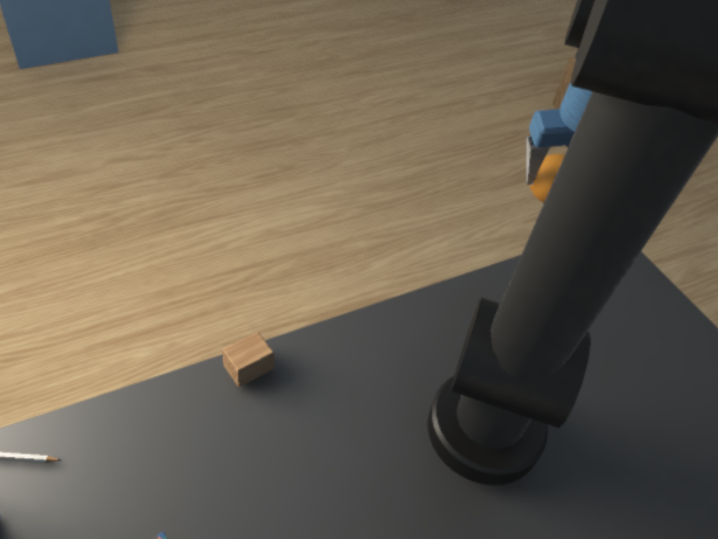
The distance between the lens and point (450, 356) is 33.7 inches.
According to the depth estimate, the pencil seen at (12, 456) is 27.7 inches from the camera.
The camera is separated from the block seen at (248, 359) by 30.7 inches.
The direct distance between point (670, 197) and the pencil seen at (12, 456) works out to 26.1 inches.
